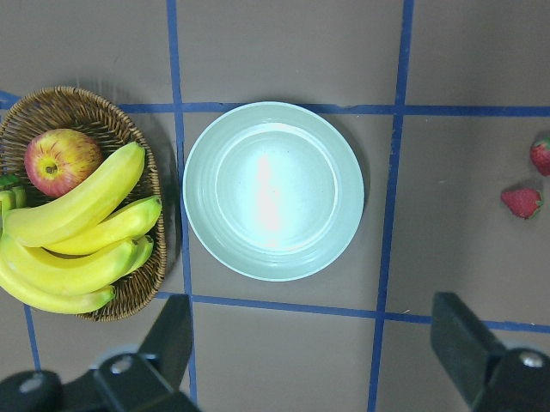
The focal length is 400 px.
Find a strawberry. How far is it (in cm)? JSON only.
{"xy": [524, 202], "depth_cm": 39.1}
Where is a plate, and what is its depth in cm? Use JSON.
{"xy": [273, 193], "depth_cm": 44.9}
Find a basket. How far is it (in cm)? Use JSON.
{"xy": [62, 106], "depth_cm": 44.5}
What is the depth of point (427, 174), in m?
0.424
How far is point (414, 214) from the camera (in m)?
0.437
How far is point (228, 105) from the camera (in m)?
0.438
